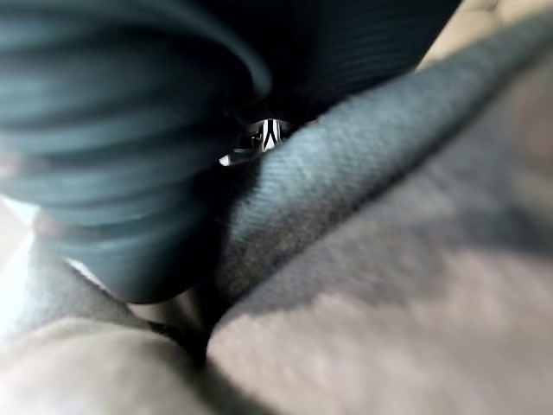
- Find the distance between the point at (x=403, y=306) and the camera.
A) 2.8 centimetres B) 4.3 centimetres
- B
- How far is the point at (x=360, y=343) from where the picture was taken?
A) 4.2 centimetres B) 2.2 centimetres
- A
- From the camera, how far is the point at (x=349, y=123)?
A) 9.0 centimetres B) 6.0 centimetres
- B
- What's the camera's distance to the point at (x=445, y=92)?
A) 9.6 centimetres B) 5.8 centimetres C) 15.7 centimetres
- B
- The point at (x=226, y=394): less than 8.5 centimetres from camera?
A) No B) Yes
- B
